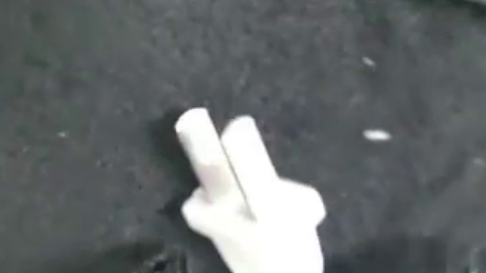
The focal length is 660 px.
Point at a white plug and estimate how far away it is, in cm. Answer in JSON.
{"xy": [260, 217], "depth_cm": 11.0}
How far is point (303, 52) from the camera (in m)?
0.110
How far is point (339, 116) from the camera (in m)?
0.116
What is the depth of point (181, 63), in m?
0.109
